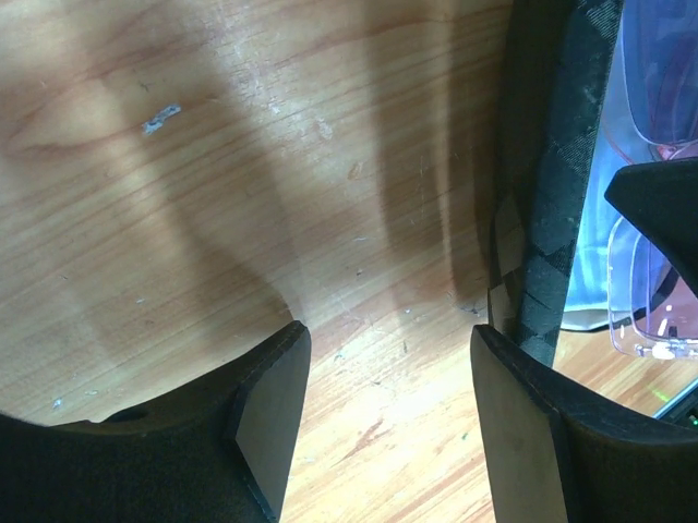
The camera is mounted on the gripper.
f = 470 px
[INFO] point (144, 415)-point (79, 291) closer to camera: point (144, 415)
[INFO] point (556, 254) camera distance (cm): 14.4
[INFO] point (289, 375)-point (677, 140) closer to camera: point (289, 375)
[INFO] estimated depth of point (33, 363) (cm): 12.3
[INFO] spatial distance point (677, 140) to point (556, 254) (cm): 6.1
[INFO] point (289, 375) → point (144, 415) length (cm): 5.0
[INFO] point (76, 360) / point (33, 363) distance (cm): 0.9
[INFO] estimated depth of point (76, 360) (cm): 12.7
